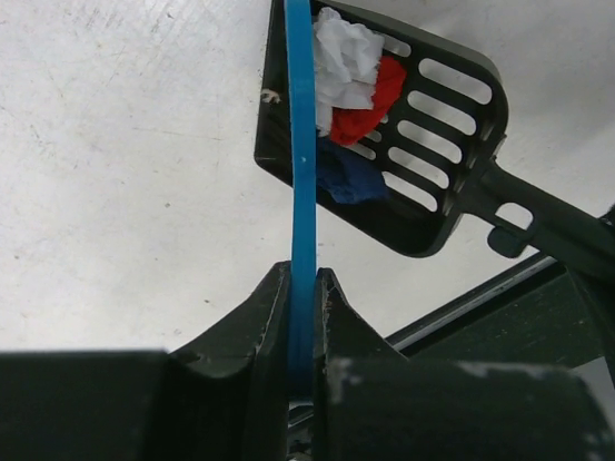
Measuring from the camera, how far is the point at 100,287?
0.33 m

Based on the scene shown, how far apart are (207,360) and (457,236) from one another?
24.7 cm

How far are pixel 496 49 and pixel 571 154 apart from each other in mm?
84

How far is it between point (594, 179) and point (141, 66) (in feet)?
0.86

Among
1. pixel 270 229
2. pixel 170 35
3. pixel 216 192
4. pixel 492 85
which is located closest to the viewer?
pixel 492 85

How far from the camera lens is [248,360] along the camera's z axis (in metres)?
0.07

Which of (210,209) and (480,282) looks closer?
(210,209)

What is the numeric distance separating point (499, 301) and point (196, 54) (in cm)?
28.5

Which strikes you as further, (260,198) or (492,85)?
(260,198)

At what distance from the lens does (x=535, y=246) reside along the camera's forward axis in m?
0.18

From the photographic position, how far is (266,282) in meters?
0.13

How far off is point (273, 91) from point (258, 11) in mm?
35

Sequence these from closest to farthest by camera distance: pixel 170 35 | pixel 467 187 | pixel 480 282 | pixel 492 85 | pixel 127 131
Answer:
1. pixel 492 85
2. pixel 467 187
3. pixel 170 35
4. pixel 127 131
5. pixel 480 282

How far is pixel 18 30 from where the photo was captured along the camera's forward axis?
0.20 m

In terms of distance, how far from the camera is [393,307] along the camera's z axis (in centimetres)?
34.6

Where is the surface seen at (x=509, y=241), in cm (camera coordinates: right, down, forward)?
(7.8, 0.4, 16.5)

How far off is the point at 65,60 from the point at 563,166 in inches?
10.75

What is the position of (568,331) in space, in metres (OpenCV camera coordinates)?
(0.224, 0.086, 0.365)

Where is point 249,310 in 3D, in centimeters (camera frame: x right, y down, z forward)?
(-1.3, 1.9, 10.3)

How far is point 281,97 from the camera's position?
0.661ft

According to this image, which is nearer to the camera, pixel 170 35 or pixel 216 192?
pixel 170 35

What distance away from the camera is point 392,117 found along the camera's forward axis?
0.680 ft

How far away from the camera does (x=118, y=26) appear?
0.654ft
